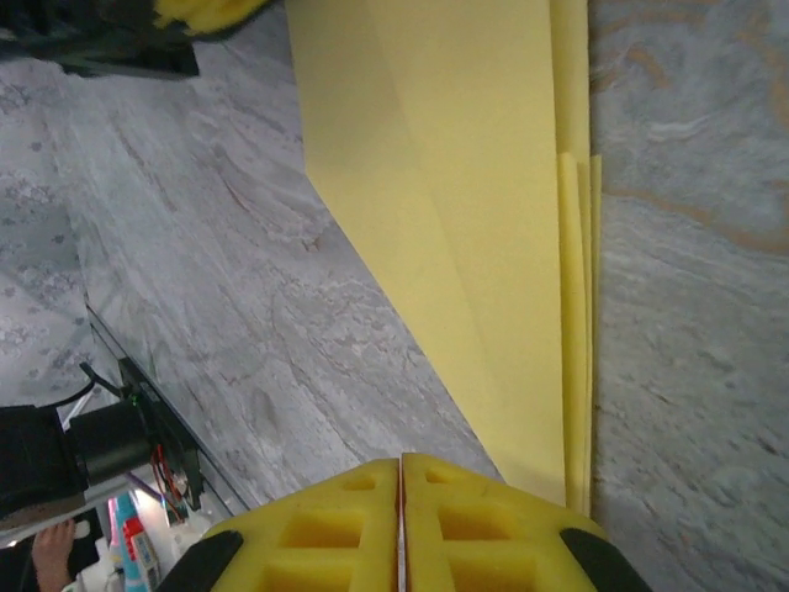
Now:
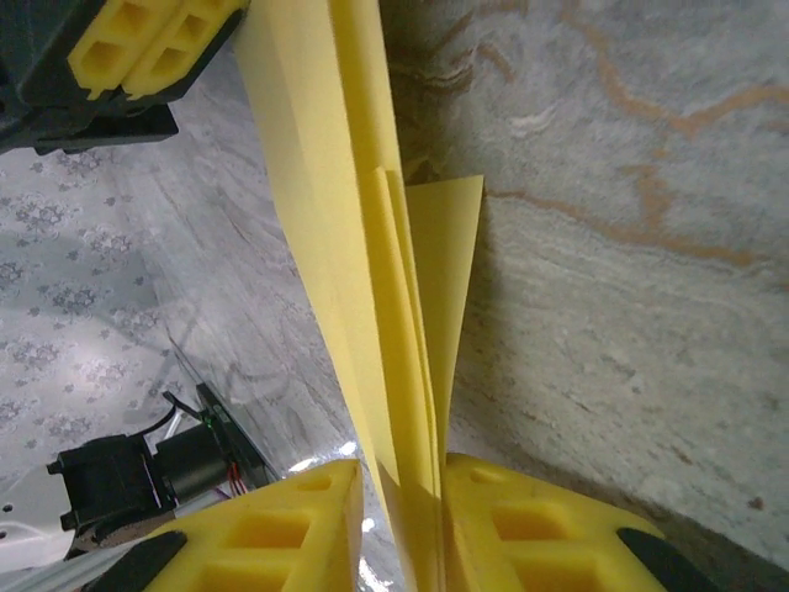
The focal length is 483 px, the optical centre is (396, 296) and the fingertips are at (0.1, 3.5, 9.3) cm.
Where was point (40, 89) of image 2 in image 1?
[122, 5]
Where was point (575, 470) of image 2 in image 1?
[636, 459]
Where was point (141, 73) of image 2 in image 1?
[209, 8]
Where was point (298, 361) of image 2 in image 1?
[287, 340]
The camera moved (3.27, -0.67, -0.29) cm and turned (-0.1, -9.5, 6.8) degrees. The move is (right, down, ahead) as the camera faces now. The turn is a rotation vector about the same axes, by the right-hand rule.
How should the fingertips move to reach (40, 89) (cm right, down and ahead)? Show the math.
Same point in image 1: (122, 5)
Lens distortion: small
With the camera's turn undone = (122, 5) rotated by (0.1, 9.5, -6.8) degrees = (190, 54)
Shift in x = 190 − 40 = 150 px
Pixels from centre = 190 − 396 = -206 px
Depth = (focal length × move right − pixels from centre × move ahead) / shift = (483 × 3.27 − (-206) × (-0.29)) / 150 = (1579.41 − 59.74) / 150 = 1519.67 / 150 = 10.1 cm
Right of the camera = (x − centre x) × depth / focal length = (40 − 396) × 10.1 / 483 = -7.4 cm
Down from the camera = (y − centre y) × depth / focal length = (89 − 296) × 10.1 / 483 = -4.3 cm
Offset = (right, down, depth) − fingertips = (-7.4, -4.3, 10.1) − (0.1, 3.5, 9.3) = (-7.5, -7.8, 0.8) cm
Between the fingers? no
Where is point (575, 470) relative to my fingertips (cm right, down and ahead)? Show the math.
Same point in image 1: (636, 459)
Lens distortion: small
With the camera's turn undone = (636, 459) rotated by (0.1, 9.5, -6.8) degrees = (766, 438)
Shift in x = 766 − 575 = 191 px
Pixels from centre = 766 − 396 = 370 px
Depth = (focal length × move right − pixels from centre × move ahead) / shift = (483 × 3.27 − 370 × (-0.29)) / 191 = (1579.41 − (-107.3)) / 191 = 1686.71 / 191 = 8.8 cm
Right of the camera = (x − centre x) × depth / focal length = (575 − 396) × 8.8 / 483 = 3.3 cm
Down from the camera = (y − centre y) × depth / focal length = (470 − 296) × 8.8 / 483 = 3.2 cm
Offset = (right, down, depth) − fingertips = (3.3, 3.2, 8.8) − (0.1, 3.5, 9.3) = (3.2, -0.3, -0.5) cm
Between the fingers? maybe
